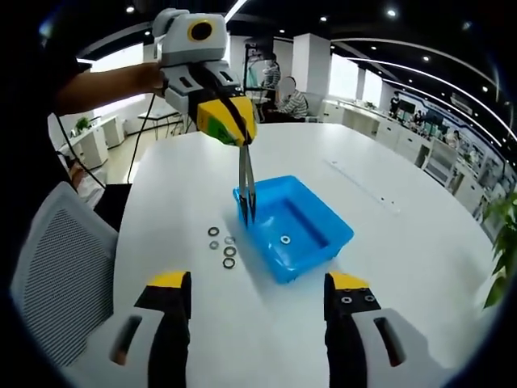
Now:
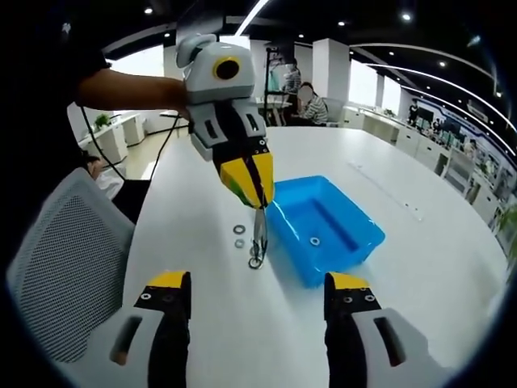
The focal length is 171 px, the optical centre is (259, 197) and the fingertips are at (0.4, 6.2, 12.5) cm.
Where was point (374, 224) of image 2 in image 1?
[342, 221]
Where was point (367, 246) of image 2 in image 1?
[338, 243]
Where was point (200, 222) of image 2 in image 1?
[177, 227]
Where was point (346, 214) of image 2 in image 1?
[317, 212]
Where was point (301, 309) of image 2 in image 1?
[275, 306]
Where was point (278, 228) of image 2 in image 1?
[250, 228]
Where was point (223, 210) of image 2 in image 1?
[198, 213]
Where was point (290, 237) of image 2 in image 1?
[262, 236]
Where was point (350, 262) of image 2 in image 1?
[321, 258]
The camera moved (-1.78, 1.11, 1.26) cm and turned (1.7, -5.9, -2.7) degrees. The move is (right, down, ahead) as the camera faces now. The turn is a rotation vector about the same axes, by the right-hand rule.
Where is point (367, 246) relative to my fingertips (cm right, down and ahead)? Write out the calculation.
In image 1: (338, 243)
Lens distortion: too large to triangulate
Estimated depth ≈ 16.8 cm
Right of the camera ≈ 12.9 cm
Down from the camera ≈ 5.8 cm
From the fingertips = (right, down, depth) − fingertips = (12.9, 5.8, 16.8) − (0.4, 6.2, 12.5) = (12.5, -0.4, 4.3) cm
Is that point where the fingertips would close? no
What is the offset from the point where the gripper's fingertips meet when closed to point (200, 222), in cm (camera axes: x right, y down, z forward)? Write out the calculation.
In image 1: (177, 227)
Lens distortion: small
Corrected for the turn = (177, 227) rotated by (-1.7, 5.9, 2.7) degrees = (196, 228)
Parallax in y = 228 − 222 = 6 px, too small to triangulate
Estimated depth ≈ 27.5 cm
Right of the camera ≈ -9.9 cm
Down from the camera ≈ 4.2 cm
From the fingertips = (right, down, depth) − fingertips = (-9.9, 4.2, 27.5) − (0.4, 6.2, 12.5) = (-10.3, -2.0, 15.0) cm
Is that point where the fingertips would close? no
